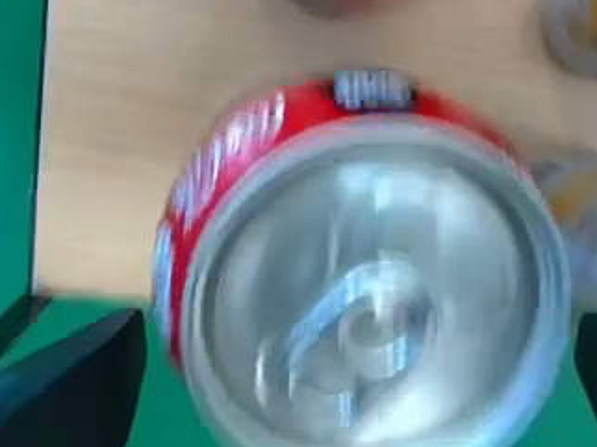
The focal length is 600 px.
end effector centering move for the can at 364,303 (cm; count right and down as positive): (-0.1, -1.0)
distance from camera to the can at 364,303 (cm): 10.1
